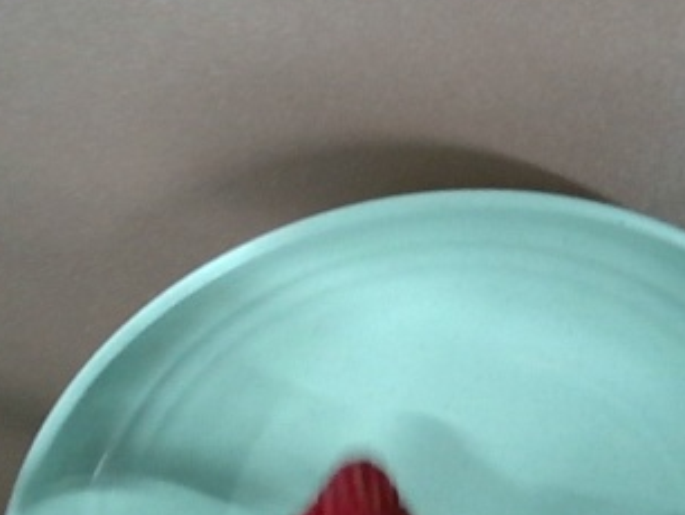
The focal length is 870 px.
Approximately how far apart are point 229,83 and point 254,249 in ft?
0.130

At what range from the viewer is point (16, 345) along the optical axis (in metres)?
0.199

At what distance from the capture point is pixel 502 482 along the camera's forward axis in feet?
0.640

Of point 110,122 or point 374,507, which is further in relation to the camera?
point 110,122

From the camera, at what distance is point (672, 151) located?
0.591ft

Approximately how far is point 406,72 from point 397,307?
0.159ft

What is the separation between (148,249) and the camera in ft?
0.628

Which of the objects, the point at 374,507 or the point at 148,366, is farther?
the point at 148,366

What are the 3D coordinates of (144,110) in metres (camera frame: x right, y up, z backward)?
(-0.041, 0.030, -0.184)

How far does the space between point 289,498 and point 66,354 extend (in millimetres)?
60

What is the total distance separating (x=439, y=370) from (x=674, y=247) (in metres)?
0.057

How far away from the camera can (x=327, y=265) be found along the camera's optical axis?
17.6cm

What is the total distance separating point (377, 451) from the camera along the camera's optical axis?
7.66 inches

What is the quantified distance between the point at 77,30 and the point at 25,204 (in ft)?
0.126

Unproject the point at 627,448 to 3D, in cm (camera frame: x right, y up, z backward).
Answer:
(6.5, -4.3, -19.1)

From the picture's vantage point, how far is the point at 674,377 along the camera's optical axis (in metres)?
0.183

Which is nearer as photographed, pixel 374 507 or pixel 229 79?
pixel 374 507

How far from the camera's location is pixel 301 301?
180 millimetres

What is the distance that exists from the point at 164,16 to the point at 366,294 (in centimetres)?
6.9

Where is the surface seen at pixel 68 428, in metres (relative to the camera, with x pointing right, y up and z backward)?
(-0.054, -0.034, -0.176)

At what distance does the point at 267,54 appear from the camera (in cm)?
18.0
